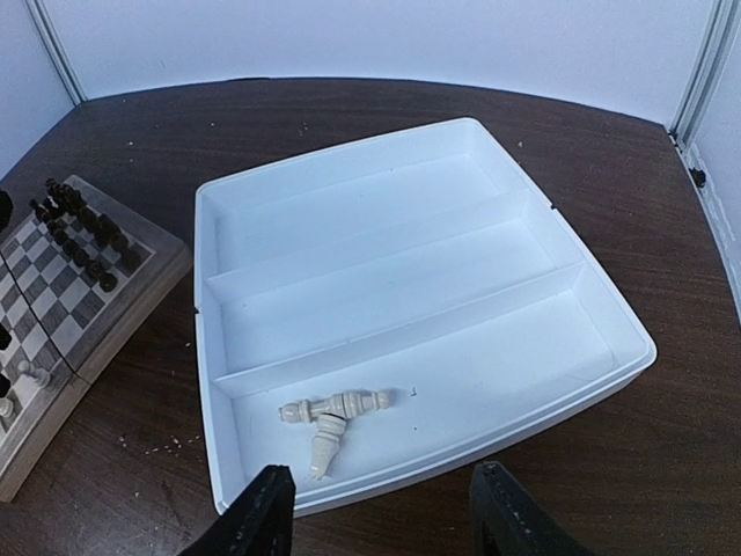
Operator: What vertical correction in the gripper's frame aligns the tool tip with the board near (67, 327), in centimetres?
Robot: 5.6cm down
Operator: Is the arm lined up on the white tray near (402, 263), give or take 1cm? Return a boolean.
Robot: false
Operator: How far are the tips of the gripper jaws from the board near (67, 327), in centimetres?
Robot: about 30.8cm
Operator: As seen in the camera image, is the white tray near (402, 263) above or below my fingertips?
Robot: above
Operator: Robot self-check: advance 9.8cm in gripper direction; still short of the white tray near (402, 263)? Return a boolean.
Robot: true
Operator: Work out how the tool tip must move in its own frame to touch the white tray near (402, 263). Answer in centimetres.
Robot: 1.7cm right, 2.6cm down, 21.6cm forward
